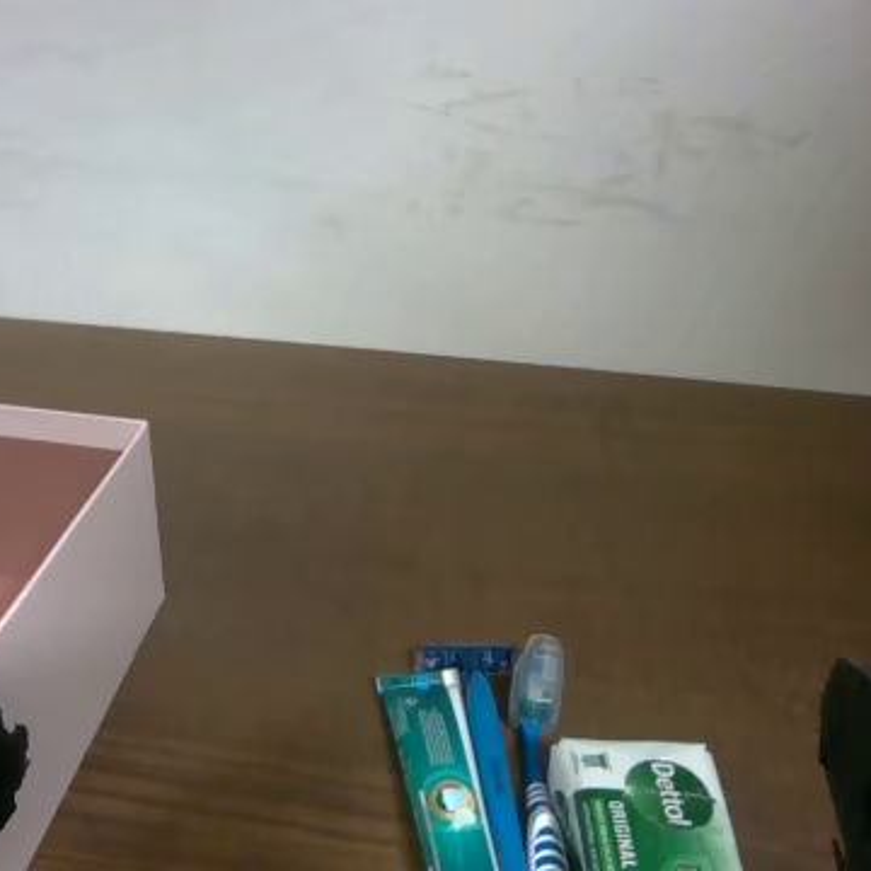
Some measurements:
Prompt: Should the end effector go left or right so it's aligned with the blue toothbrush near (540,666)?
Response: right

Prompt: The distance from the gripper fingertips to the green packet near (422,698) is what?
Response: approx. 22.2 centimeters

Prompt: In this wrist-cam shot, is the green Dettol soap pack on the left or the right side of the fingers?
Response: right

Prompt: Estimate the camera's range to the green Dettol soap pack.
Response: approx. 25.1 centimeters

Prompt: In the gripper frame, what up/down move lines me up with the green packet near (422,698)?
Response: down 15.0 centimeters

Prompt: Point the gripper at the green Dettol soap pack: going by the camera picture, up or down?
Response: down

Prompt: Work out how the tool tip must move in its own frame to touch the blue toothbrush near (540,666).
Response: right 6.2 centimeters, down 13.9 centimeters and forward 16.9 centimeters

